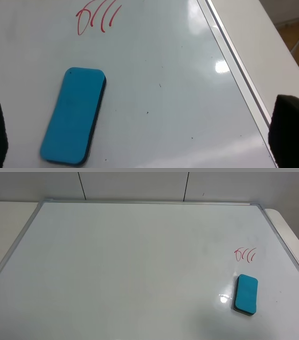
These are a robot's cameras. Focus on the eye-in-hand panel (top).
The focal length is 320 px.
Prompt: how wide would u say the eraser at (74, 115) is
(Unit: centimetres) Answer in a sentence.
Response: The physical width of the eraser at (74, 115) comes out to 5.5 centimetres.

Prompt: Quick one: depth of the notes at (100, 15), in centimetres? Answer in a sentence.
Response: The camera sees the notes at (100, 15) at a depth of 48.0 centimetres.

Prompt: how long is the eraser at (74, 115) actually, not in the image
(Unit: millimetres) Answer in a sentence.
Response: A ruler laid along the eraser at (74, 115) would read about 121 millimetres.

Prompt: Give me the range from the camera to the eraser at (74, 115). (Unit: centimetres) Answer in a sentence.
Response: The camera is separated from the eraser at (74, 115) by 37.5 centimetres.

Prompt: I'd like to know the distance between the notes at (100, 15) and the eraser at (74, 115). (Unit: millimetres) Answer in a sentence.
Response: The actual distance between the notes at (100, 15) and the eraser at (74, 115) is close to 169 millimetres.

